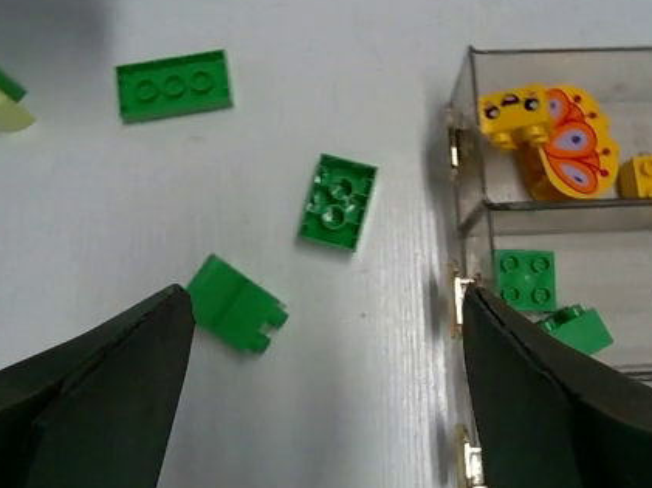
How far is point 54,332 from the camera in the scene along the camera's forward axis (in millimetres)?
335

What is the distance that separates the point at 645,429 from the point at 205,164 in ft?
1.02

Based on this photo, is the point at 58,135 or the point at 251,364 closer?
the point at 251,364

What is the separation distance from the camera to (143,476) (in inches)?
4.60

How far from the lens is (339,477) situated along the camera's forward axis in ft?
1.03

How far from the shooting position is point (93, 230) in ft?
1.13

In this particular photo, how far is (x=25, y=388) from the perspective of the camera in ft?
0.28

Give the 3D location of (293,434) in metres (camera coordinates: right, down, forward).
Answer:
(-0.017, 0.100, 0.320)

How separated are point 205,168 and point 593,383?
291mm

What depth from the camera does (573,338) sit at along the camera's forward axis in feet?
0.95

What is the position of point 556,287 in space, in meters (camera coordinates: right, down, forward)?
(0.127, 0.024, 0.328)

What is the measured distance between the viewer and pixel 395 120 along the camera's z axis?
35.1 cm

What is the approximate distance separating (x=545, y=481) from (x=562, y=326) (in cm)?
22.2

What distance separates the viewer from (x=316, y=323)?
33.1 cm

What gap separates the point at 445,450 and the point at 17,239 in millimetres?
261

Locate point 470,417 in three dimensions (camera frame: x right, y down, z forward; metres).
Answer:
(0.076, 0.091, 0.317)

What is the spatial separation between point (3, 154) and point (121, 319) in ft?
0.93

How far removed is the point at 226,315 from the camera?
0.986ft

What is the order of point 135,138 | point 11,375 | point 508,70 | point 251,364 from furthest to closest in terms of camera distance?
1. point 135,138
2. point 251,364
3. point 508,70
4. point 11,375

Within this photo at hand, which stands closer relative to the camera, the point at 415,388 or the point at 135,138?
the point at 415,388

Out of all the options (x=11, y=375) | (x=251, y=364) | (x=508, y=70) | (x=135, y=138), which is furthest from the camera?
(x=135, y=138)

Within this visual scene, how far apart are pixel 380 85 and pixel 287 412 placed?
192 mm
